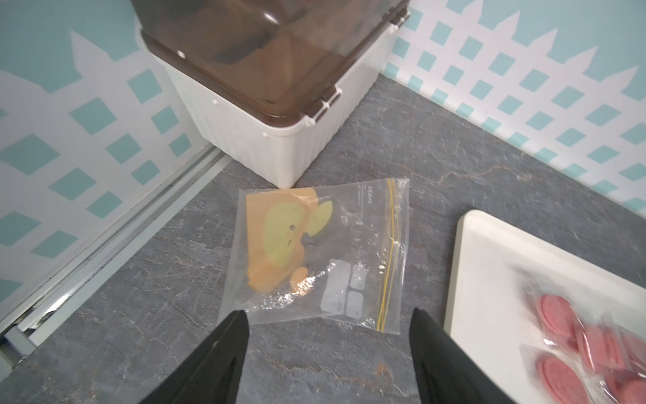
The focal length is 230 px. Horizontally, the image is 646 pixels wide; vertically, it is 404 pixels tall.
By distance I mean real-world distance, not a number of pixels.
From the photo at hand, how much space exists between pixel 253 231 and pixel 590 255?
0.515m

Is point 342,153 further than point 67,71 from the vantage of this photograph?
Yes

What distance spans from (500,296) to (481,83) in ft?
1.196

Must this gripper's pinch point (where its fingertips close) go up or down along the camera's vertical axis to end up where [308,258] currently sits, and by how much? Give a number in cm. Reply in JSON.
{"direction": "down", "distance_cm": 2.3}

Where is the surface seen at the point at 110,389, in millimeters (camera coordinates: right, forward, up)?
(-198, 207, -166)

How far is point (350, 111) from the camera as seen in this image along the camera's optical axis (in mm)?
381

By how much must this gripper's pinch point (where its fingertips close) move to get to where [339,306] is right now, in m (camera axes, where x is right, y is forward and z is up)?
(0.016, 0.171, -0.071)

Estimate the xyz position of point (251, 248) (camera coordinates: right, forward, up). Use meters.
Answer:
(-0.091, 0.277, -0.060)

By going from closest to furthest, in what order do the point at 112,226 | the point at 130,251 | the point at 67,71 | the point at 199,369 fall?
the point at 199,369, the point at 67,71, the point at 130,251, the point at 112,226

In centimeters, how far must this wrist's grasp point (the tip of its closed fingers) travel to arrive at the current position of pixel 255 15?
16.8

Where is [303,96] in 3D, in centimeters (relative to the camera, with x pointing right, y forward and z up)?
(-2.0, 20.5, 8.5)

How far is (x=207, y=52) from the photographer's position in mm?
181

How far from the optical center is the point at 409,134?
413 mm

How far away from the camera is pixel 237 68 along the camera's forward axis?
176mm

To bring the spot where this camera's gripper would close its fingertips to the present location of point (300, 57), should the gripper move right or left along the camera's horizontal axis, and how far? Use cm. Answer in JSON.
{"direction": "left", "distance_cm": 2.0}

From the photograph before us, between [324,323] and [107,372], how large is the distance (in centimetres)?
20.9

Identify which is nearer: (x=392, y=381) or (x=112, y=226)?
(x=392, y=381)

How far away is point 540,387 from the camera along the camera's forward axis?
25.7cm

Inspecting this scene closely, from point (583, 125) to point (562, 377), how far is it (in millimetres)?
394

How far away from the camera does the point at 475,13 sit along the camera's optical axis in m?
0.378

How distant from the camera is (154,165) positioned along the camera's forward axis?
1.059 feet

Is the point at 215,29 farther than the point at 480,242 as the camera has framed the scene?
No

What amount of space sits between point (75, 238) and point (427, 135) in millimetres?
535

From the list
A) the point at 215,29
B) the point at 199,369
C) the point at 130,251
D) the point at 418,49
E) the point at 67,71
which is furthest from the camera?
the point at 418,49

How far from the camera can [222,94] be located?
20.4cm

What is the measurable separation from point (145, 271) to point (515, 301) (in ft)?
1.499

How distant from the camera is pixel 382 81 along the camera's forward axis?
469mm
